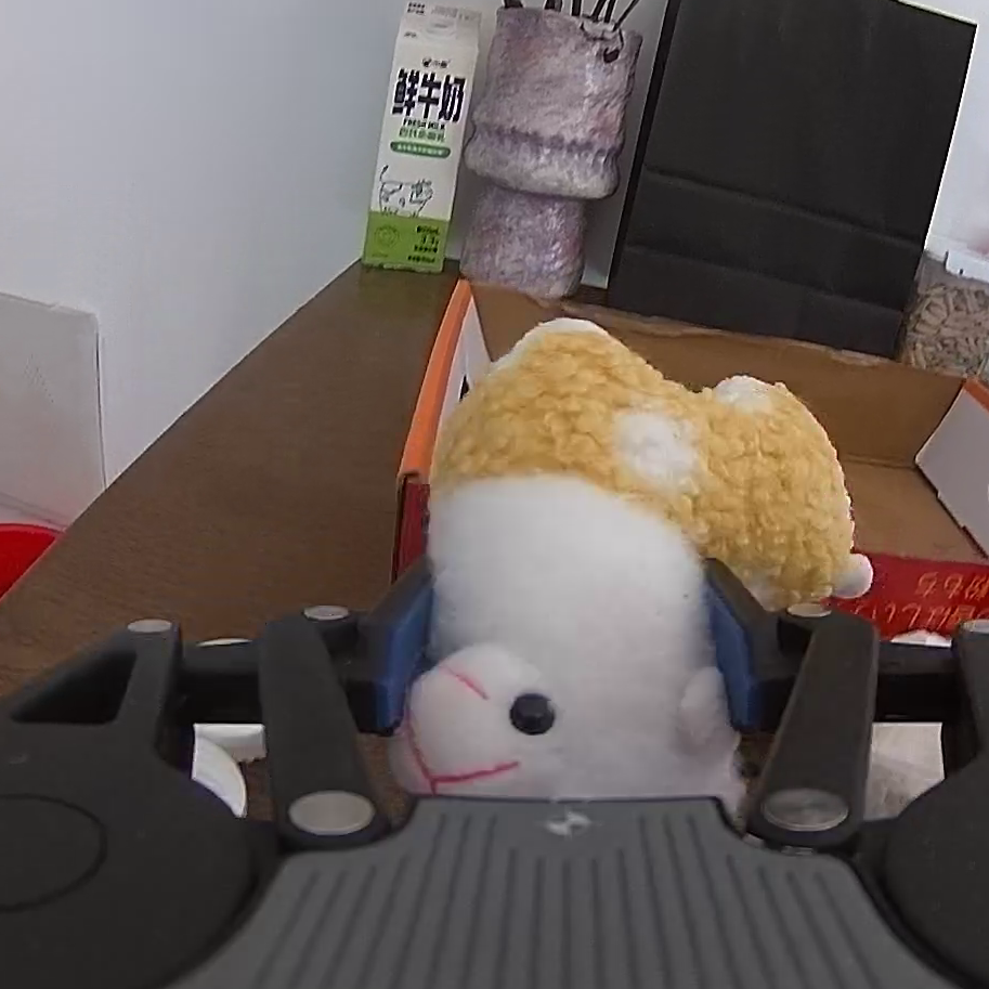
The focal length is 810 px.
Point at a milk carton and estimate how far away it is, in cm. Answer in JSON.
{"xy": [429, 94], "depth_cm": 64.3}
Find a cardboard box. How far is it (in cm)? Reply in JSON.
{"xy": [977, 520], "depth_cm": 42.5}
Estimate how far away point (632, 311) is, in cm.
68.3
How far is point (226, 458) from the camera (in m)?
0.36
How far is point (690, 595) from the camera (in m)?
0.13
